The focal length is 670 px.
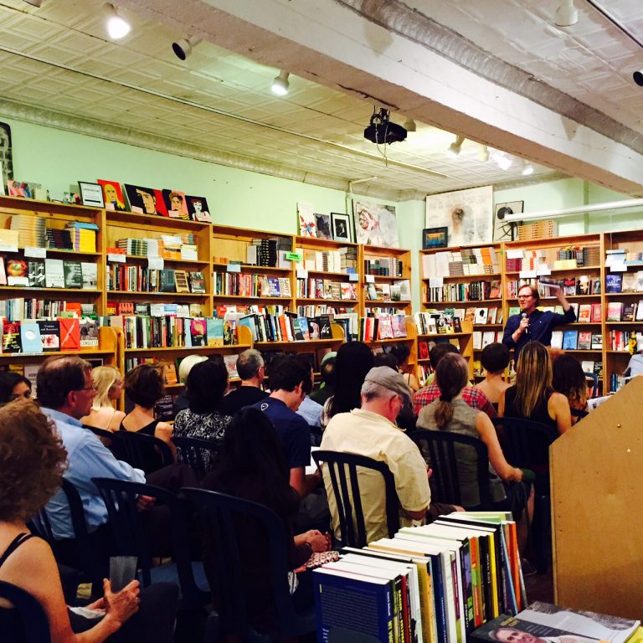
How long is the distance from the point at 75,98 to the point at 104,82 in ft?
1.59

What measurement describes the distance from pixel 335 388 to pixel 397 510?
1.24 m

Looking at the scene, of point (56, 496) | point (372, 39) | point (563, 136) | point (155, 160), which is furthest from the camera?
point (155, 160)

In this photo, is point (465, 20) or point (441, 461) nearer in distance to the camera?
point (441, 461)

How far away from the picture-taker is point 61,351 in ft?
19.2

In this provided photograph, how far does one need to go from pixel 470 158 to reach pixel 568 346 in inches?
107

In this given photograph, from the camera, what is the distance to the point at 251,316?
739cm

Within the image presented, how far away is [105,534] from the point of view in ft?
8.50

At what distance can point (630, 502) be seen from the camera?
1.72 m

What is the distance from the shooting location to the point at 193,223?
286 inches

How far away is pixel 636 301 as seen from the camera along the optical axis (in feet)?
26.9

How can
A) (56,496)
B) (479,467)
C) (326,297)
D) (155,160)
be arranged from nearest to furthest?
1. (56,496)
2. (479,467)
3. (155,160)
4. (326,297)

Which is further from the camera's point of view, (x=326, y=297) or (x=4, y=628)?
(x=326, y=297)

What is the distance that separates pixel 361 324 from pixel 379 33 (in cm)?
506

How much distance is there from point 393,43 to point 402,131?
2.05m

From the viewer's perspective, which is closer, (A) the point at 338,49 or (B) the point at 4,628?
(B) the point at 4,628

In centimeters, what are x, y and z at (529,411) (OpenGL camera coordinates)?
(120, -52, -387)

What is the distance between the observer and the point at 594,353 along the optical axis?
8.61 metres

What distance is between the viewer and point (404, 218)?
10.0 metres

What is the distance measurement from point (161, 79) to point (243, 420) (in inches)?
168

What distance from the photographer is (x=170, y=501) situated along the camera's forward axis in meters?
2.28

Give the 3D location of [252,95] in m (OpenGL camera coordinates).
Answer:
(-0.62, 2.03, -5.98)

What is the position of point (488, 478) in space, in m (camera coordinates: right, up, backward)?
(0.82, -0.77, -3.30)
